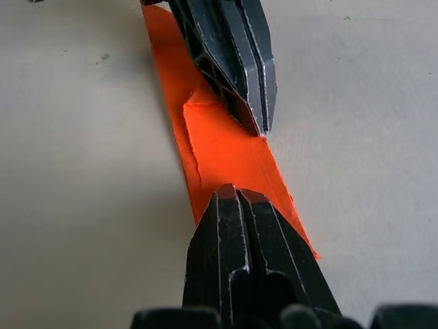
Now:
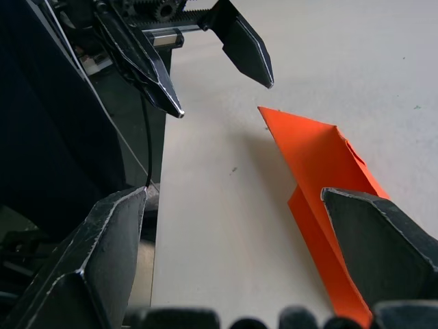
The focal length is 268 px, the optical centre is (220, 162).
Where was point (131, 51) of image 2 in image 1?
moved
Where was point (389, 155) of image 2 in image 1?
[309, 51]
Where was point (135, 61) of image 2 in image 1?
moved
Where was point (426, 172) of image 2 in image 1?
[345, 77]
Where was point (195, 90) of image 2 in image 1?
out of view
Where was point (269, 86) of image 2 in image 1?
out of view
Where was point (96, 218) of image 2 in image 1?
on the gripper
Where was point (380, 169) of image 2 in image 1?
[295, 67]
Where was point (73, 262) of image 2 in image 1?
on the gripper
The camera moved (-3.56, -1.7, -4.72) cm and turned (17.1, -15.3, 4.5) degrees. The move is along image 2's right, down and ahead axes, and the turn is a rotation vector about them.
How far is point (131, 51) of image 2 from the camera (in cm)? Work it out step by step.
In image 1: it moved, so can't triangulate
Estimated depth ≈ 13.6 cm
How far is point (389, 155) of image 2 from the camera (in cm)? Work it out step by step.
In image 1: (309, 51)
Lens distortion: small
With the camera's turn undone = (309, 51) rotated by (-17.1, 15.3, -4.5) degrees = (380, 119)
Disparity in y = 119 − 155 = -36 px
Pixels from centre = 119 − 162 = -43 px
Depth = (focal length × move down − pixels from centre × move ahead) / disparity = (268 × (-1.7) − (-43) × (-4.72)) / (-36) = (-455.6 − 202.96) / (-36) = -658.56 / (-36) = 18.3 cm
